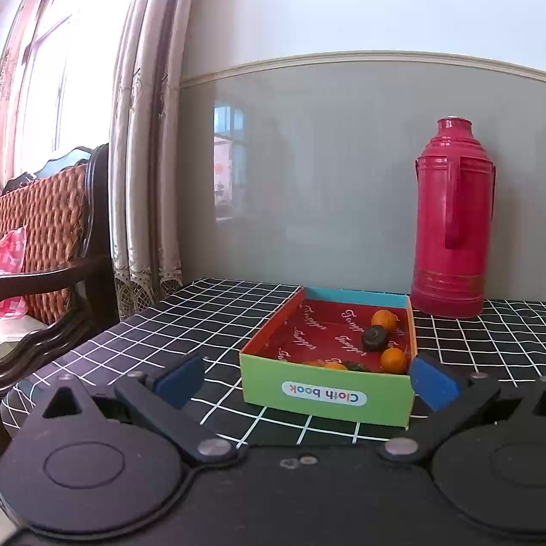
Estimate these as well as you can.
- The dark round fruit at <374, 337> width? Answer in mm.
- 37 mm
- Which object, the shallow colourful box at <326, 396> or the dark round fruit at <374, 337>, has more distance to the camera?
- the dark round fruit
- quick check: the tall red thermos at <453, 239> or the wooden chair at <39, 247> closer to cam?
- the tall red thermos
